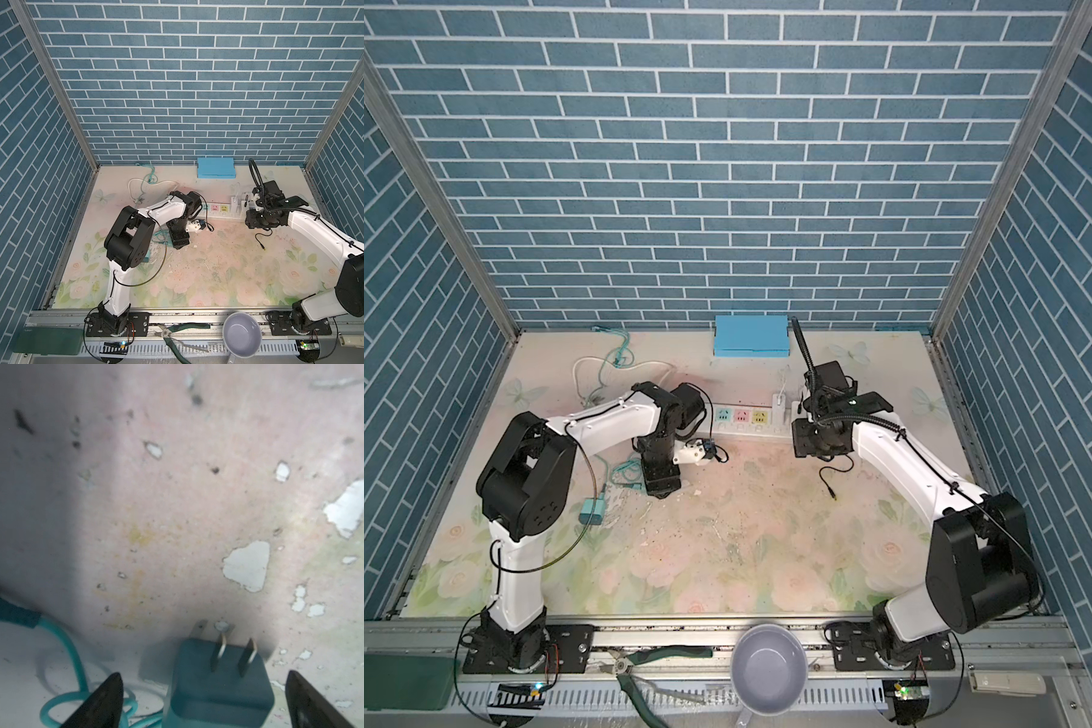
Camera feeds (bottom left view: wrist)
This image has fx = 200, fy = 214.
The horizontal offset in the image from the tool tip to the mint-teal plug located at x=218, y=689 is 0.2 inches right.
